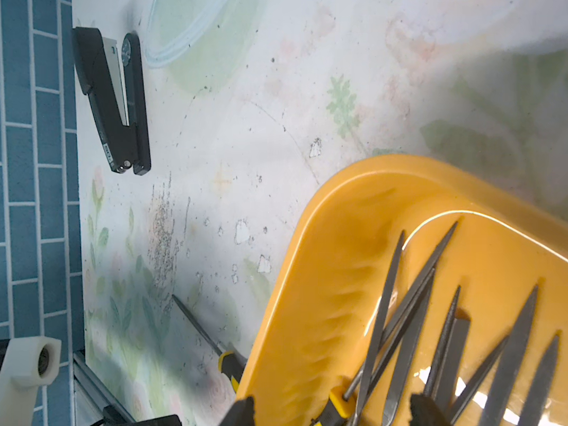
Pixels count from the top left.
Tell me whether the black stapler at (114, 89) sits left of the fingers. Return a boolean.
True
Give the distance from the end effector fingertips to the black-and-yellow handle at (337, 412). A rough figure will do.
12 centimeters away.
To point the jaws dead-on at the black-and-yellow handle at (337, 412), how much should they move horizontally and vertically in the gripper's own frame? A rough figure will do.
It's 1 centimeter right and 10 centimeters down.
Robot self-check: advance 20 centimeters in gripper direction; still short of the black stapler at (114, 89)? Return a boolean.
True
